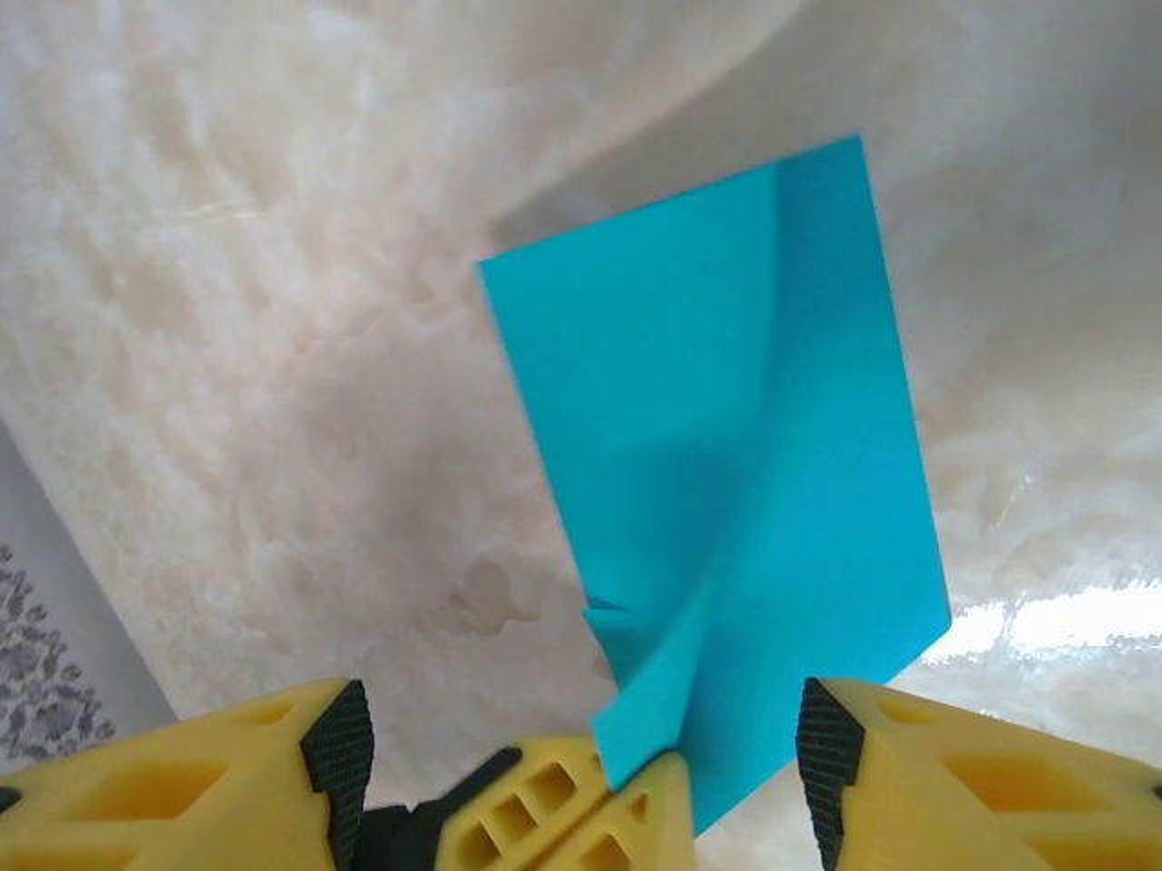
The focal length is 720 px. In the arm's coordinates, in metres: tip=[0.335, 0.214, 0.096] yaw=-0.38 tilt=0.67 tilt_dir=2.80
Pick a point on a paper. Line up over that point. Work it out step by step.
Paper: at (703, 343)
Spot straight below the gripper: (826, 468)
Gap right in the image ≈ -0.032 m
Gap up in the image ≈ 0.021 m
Image right, in the arm's axes = (cos(yaw), sin(yaw)) = (cos(-0.38), sin(-0.38)) = (0.929, -0.371)
Image up, in the arm's axes = (-sin(yaw), cos(yaw)) = (0.371, 0.929)
Move = gap right · image right + gap up · image up = -0.032 · (0.929, -0.371) + 0.021 · (0.371, 0.929) = (-0.022, 0.031) m
Target = tip + move = (0.335, 0.214) + (-0.022, 0.031) = (0.313, 0.245) m
Distance to move = √((-0.022)² + 0.031²) = 0.038 m
Lined up to begin with (within 0.02 m)? 0.038 ≥ 0.02, so no
